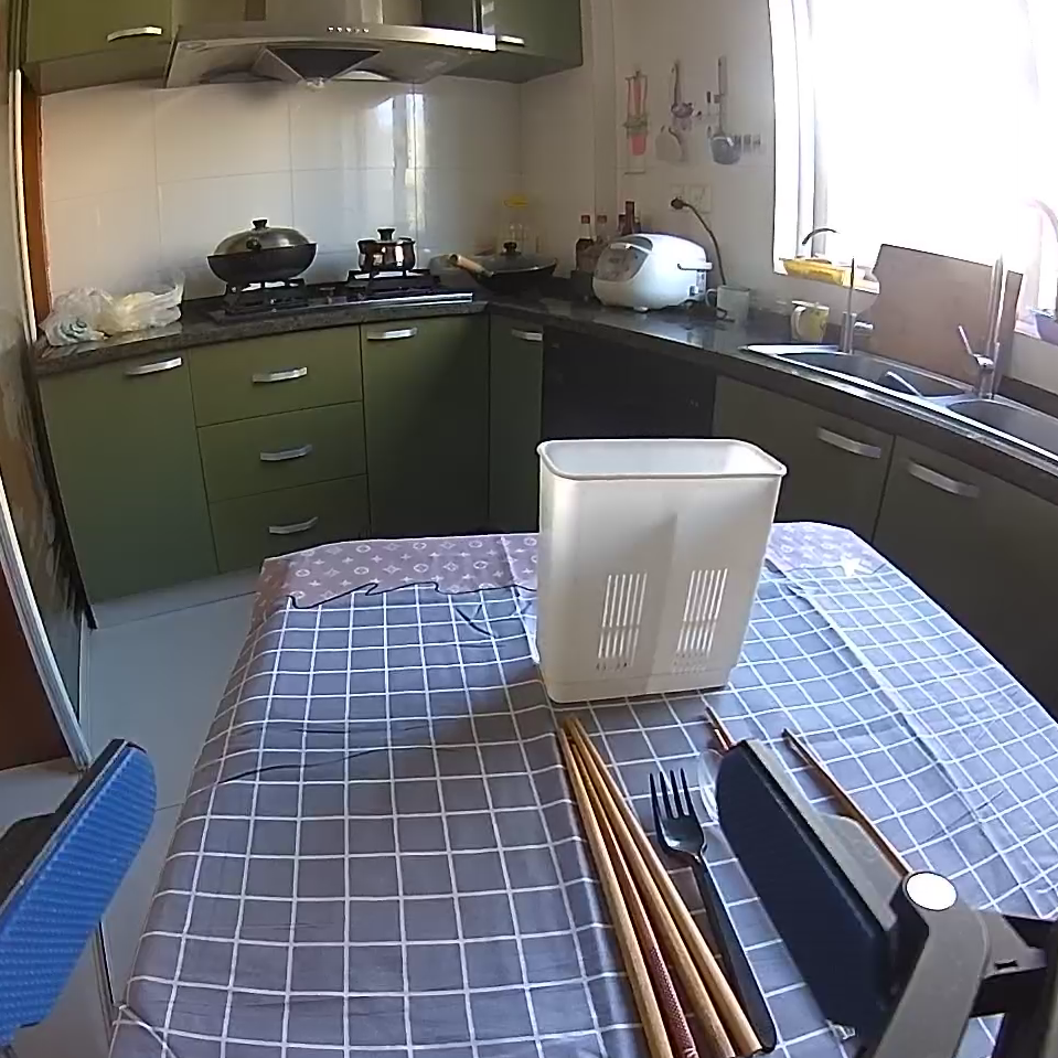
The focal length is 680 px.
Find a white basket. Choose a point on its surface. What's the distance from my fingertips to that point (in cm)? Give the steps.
Where the fingertips would meet: pixel (431, 737), depth ≈ 13.1 cm
White basket: pixel (650, 531), depth ≈ 36.9 cm
Ahead = object depth - fingertip depth = 36.9 - 13.1 = 23.8 cm
Right of the fingertips ≈ 12.2 cm
Down from the fingertips ≈ -5.1 cm
Straight-line distance = √(ahead² + right² + down²) = √(23.8² + 12.2² + (-5.1)²) = 27.2 cm
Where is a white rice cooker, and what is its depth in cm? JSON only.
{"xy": [644, 271], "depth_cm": 160.9}
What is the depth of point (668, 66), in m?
1.590
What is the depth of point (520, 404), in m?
1.877
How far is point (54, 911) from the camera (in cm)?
7.5
